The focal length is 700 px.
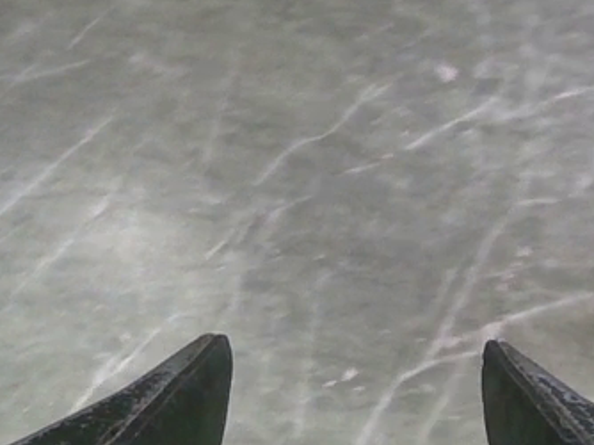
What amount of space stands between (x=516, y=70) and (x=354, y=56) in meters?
0.120

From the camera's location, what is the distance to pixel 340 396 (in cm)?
38.8

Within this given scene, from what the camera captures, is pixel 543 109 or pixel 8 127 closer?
pixel 8 127

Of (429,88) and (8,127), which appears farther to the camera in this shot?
(429,88)

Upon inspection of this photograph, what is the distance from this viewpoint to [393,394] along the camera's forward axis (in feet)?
1.293

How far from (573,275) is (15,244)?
33.9 centimetres

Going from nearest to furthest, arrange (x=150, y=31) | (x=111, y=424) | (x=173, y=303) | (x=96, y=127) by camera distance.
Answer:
(x=111, y=424) → (x=173, y=303) → (x=96, y=127) → (x=150, y=31)

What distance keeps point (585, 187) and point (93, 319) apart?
33.0cm

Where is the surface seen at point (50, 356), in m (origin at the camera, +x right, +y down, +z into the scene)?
(-0.128, 0.070, 0.370)

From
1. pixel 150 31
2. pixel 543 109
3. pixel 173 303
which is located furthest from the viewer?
pixel 543 109

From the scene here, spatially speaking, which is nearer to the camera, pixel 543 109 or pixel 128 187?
pixel 128 187

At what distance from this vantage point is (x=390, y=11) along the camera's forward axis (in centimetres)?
49.0

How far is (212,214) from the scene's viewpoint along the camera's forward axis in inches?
16.29

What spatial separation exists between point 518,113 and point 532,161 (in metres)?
0.037

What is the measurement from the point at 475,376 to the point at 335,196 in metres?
0.139

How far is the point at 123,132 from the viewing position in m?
0.422

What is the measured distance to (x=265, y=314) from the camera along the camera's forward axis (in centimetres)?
39.8

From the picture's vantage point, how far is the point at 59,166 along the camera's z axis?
1.338 feet

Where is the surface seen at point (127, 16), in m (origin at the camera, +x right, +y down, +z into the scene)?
(-0.104, -0.127, 0.450)

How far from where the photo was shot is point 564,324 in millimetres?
428

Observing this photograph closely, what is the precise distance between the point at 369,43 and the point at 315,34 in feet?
0.121

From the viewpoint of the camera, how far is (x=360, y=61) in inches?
18.50

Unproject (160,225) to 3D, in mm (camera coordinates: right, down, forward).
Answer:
(-77, 2, 406)
